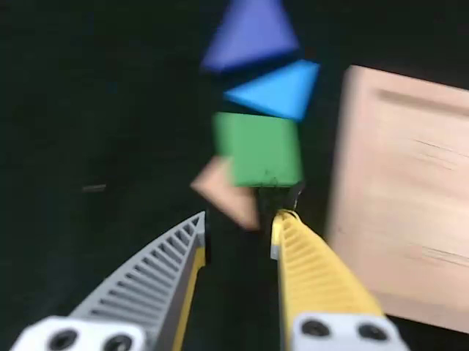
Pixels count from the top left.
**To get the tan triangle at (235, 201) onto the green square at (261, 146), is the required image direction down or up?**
up

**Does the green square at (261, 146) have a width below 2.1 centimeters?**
no

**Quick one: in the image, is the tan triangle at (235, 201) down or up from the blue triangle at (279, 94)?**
down

